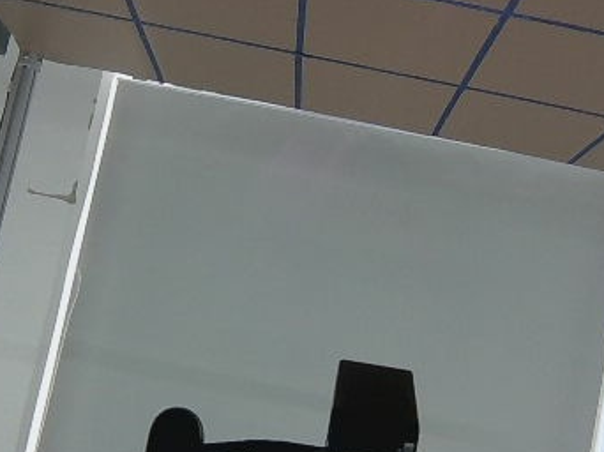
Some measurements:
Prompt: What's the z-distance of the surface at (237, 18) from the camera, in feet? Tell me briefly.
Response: About 3.7 feet.

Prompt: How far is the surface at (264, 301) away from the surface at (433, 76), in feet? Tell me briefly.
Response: About 4.2 feet, straight-line.

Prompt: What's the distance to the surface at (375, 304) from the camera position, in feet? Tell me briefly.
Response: Approximately 7.8 feet.

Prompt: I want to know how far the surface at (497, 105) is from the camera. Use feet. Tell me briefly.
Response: Around 4.1 feet.

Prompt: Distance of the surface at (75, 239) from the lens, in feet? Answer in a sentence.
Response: The camera is 8.0 feet from the surface at (75, 239).

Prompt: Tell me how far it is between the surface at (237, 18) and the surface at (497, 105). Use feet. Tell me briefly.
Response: Close to 1.4 feet.

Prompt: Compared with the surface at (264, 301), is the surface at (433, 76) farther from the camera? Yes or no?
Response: no

